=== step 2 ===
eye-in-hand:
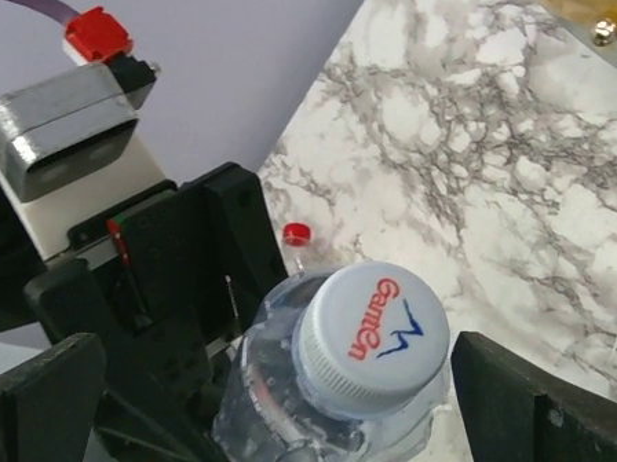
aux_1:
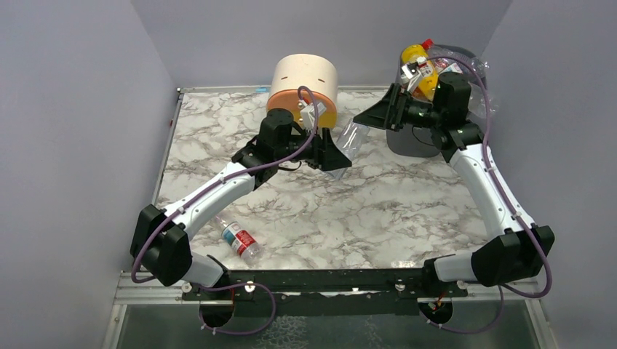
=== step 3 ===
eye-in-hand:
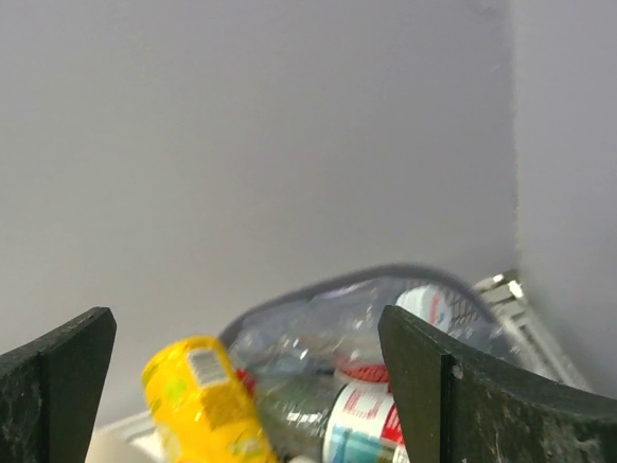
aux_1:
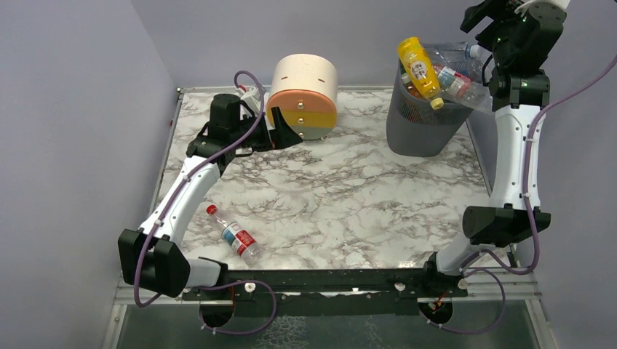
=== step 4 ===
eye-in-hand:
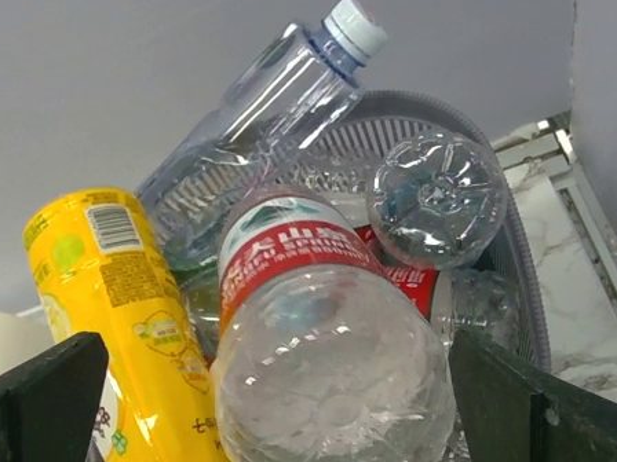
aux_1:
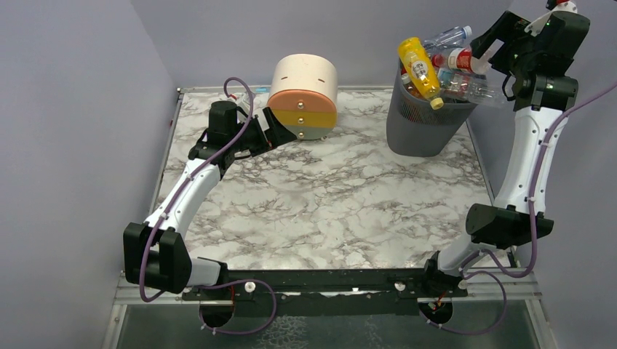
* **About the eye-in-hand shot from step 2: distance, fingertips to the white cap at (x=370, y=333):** 0.029 meters
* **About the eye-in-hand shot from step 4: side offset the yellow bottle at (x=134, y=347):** left by 0.069 meters
